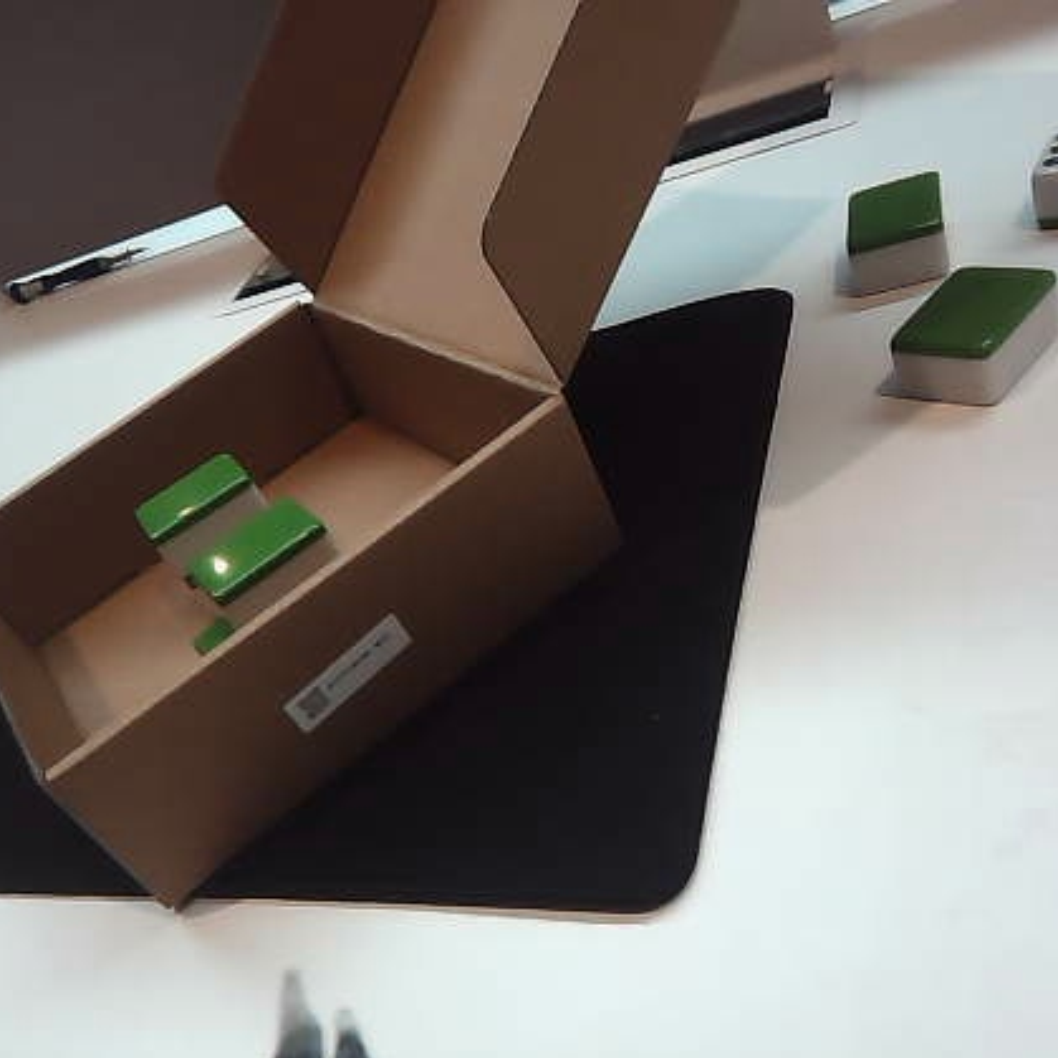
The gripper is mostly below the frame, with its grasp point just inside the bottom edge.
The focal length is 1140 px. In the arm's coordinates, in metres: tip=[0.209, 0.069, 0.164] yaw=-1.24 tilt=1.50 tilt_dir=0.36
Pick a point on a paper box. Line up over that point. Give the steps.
Paper box: at (369, 541)
Spot straight below the gripper: below the picture
Offset right in the picture ≈ -0.050 m
Offset up in the picture ≈ 0.218 m
Picture right, in the arm's axes = (cos(yaw), sin(yaw)) = (cos(-1.24), sin(-1.24)) = (0.325, -0.946)
Picture up, in the arm's axes = (-sin(yaw), cos(yaw)) = (0.946, 0.325)
Move = offset right × picture right + offset up × picture up = -0.050 × (0.325, -0.946) + 0.218 × (0.946, 0.325) = (0.190, 0.118) m
New position = tip + move = (0.209, 0.069) + (0.190, 0.118) = (0.399, 0.187) m
Length of the move = √(0.190² + 0.118²) = 0.224 m
Lined up to begin with (within 0.02 m)? 0.224 ≥ 0.02, so no
